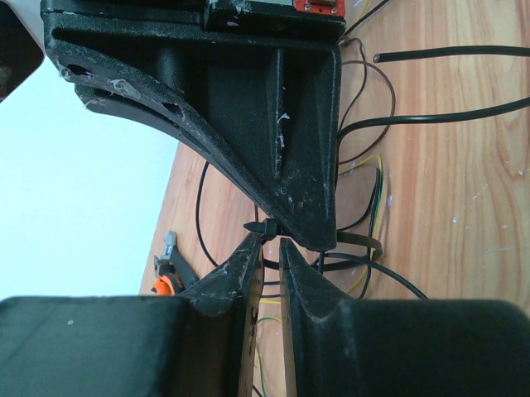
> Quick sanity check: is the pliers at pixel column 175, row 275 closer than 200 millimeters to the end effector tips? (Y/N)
N.
